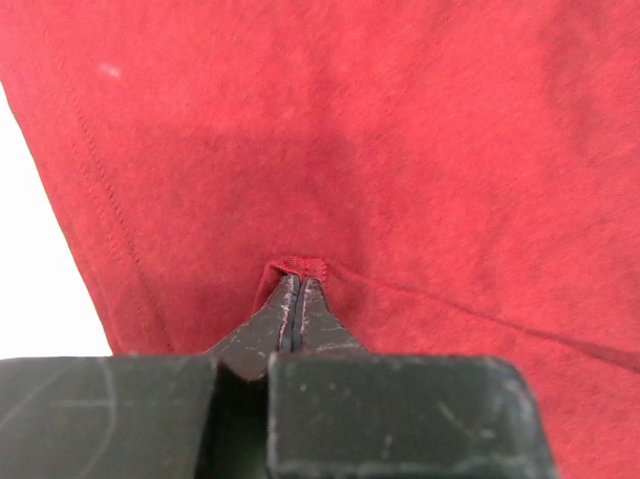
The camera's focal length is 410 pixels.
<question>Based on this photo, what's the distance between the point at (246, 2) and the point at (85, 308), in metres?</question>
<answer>Approximately 0.136 m</answer>
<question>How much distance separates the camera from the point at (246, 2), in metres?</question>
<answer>Approximately 0.140 m</answer>
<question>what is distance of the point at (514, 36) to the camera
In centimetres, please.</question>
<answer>Approximately 13.7 cm</answer>
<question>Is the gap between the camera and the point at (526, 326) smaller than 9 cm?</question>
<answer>No</answer>
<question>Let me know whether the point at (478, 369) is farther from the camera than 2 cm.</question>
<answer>Yes</answer>
